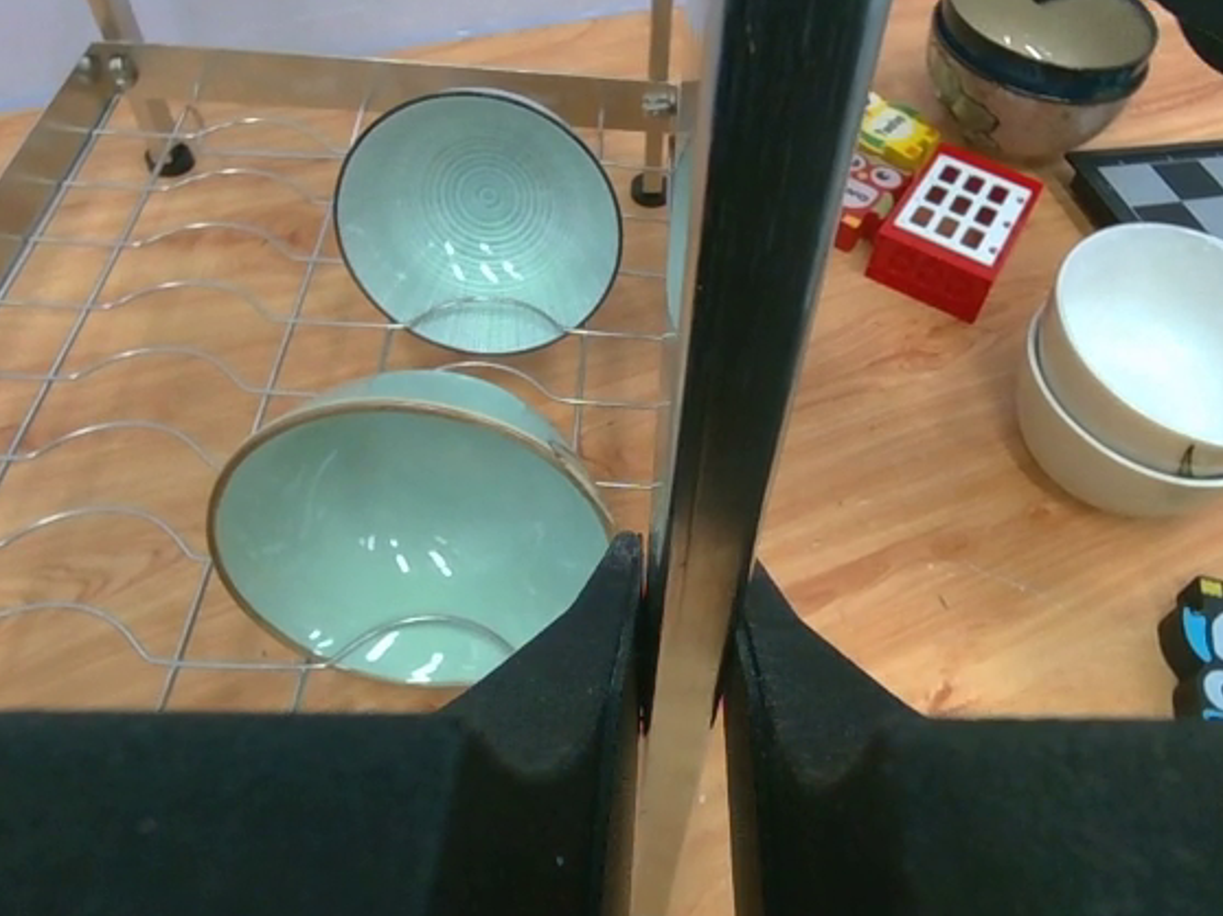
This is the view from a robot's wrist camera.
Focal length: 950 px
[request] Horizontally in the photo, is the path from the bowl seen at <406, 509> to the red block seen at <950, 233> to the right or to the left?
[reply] Right
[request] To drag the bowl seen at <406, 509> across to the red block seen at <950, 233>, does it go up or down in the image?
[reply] Up
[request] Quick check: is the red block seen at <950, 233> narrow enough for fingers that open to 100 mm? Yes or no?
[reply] Yes
